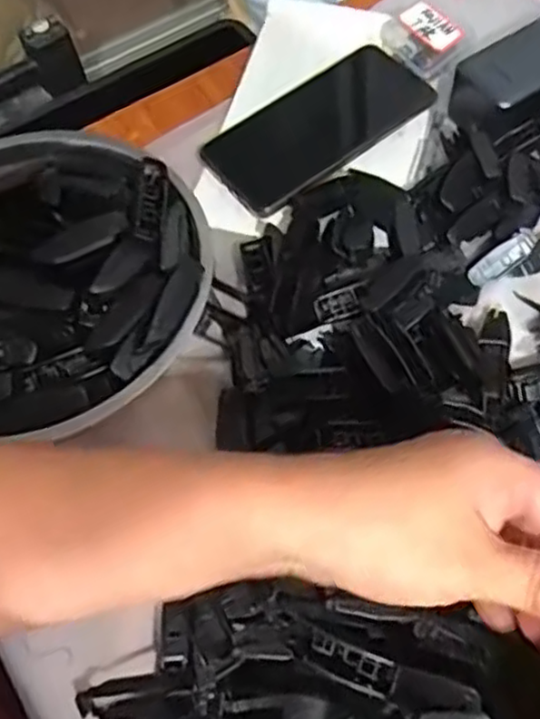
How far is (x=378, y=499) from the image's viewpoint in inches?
9.62

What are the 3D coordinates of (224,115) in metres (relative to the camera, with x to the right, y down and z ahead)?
(-0.034, -0.181, 0.499)

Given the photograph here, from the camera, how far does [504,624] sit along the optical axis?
281mm

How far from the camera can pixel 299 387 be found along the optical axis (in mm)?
367

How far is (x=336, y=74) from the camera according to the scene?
0.498 metres

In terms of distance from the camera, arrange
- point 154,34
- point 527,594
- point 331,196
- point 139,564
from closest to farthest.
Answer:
1. point 527,594
2. point 139,564
3. point 331,196
4. point 154,34

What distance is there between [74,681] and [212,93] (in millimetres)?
399

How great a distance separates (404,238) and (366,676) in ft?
0.790

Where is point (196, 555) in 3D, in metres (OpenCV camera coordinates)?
(-0.026, 0.069, 0.262)

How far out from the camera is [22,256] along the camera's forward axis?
0.390 m

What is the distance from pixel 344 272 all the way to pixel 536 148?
170 mm

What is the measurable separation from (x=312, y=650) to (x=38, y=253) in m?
0.246

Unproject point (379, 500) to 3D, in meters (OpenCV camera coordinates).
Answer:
(0.038, 0.048, 0.244)

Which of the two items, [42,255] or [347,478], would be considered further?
[42,255]

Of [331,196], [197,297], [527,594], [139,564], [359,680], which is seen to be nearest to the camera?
[527,594]

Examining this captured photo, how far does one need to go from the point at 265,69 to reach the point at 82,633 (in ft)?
1.264

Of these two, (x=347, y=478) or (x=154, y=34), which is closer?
(x=347, y=478)

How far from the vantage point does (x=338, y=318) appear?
0.404m

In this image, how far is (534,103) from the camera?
444 mm

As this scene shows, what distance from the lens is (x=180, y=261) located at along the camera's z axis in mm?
394

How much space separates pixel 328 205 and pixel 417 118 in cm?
10.8

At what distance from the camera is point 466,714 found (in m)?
0.306

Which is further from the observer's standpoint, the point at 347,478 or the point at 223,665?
the point at 223,665
